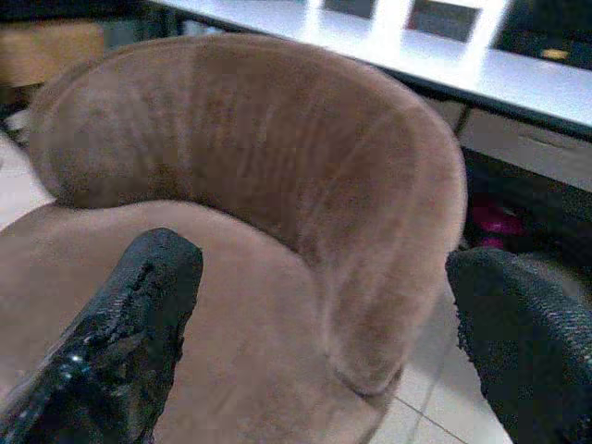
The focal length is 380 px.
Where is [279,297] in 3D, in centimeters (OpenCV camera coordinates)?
(-2.8, 13.8, 65.1)

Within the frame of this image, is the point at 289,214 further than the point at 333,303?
Yes

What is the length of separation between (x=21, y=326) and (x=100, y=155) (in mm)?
361

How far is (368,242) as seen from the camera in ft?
1.666

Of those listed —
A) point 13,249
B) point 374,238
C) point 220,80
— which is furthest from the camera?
point 220,80

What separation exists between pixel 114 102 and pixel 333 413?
696 millimetres

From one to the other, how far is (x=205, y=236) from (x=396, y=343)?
1.449 feet

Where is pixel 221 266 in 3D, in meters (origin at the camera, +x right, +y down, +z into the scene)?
(-0.136, 0.090, 0.686)

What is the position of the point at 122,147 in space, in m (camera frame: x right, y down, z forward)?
(-0.362, -0.146, 0.780)

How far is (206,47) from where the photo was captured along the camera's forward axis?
79.5cm

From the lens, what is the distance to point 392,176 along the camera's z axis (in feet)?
1.800

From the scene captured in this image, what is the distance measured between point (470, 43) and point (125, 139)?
1132 millimetres

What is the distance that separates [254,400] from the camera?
19.48 inches

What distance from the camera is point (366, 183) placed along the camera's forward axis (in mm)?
582

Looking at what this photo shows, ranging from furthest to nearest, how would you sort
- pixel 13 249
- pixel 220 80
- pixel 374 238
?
pixel 220 80 > pixel 13 249 > pixel 374 238

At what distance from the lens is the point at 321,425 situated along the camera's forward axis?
494 mm

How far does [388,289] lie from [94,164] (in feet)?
2.094

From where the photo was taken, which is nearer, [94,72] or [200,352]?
[200,352]

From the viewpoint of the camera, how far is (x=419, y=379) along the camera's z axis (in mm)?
997

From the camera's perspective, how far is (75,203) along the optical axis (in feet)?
2.595

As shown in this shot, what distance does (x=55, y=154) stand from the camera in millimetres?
733

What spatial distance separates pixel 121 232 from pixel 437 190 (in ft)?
1.899

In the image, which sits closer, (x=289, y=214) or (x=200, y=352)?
(x=200, y=352)
